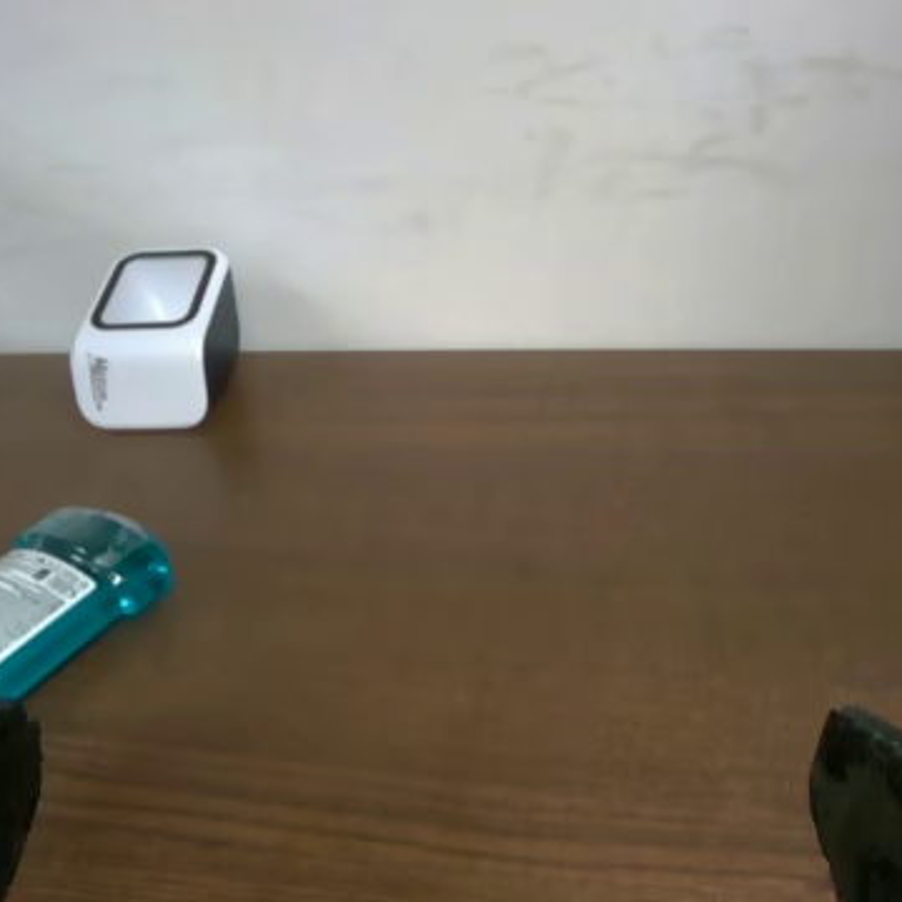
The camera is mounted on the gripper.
Centring the blue bottle horizontally in the photo means moving it to the right.
The gripper backs away from the white label by moving to the right.
